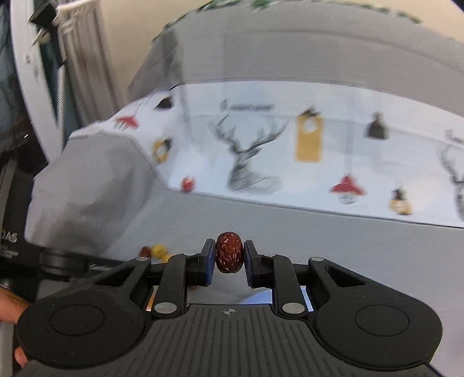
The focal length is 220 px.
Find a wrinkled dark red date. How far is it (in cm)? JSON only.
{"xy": [229, 248], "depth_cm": 13.4}
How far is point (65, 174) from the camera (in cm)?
30.5
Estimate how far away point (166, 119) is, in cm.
52.2
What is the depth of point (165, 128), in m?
0.51
